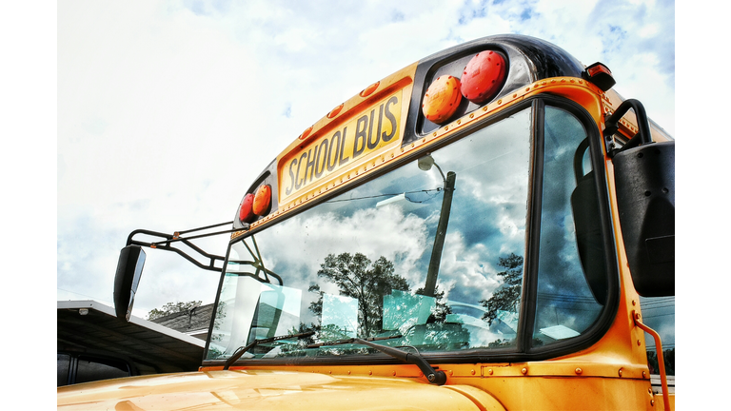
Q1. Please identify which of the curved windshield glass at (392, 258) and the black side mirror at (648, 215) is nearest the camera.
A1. black side mirror

